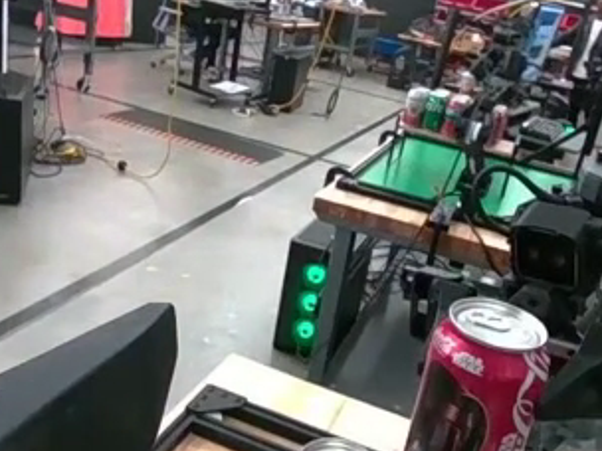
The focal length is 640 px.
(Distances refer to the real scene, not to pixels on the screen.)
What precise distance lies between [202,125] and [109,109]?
2.525ft

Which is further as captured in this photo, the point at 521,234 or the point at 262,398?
the point at 262,398

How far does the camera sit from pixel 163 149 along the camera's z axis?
482.8cm

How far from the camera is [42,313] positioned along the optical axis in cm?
260.5

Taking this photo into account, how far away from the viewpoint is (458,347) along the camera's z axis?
0.336m

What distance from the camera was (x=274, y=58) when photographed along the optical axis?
19.361ft

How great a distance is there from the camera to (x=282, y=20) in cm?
588.2

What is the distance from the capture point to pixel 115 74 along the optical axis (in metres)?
6.255

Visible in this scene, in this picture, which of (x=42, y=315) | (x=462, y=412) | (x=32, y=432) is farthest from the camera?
(x=42, y=315)

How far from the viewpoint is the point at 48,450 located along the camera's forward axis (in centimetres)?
7.2

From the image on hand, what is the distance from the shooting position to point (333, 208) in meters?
1.813

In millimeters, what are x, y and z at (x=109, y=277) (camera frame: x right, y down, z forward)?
(-852, 236, 2967)

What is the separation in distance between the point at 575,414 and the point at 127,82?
620.9cm

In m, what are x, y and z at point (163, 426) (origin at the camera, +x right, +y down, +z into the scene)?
(-0.171, 0.253, 0.825)

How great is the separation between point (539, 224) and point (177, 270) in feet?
9.218

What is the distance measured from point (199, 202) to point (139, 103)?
6.881 ft

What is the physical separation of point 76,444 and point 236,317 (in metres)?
2.766

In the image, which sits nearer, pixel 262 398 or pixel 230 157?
pixel 262 398

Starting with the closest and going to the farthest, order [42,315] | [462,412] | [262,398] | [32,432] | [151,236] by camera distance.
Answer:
[32,432] < [462,412] < [262,398] < [42,315] < [151,236]

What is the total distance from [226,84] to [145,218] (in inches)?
105.86

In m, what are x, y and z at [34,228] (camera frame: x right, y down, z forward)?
(-1.320, 0.014, 3.311)

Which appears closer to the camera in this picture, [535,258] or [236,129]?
[535,258]

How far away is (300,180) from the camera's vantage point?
15.593ft
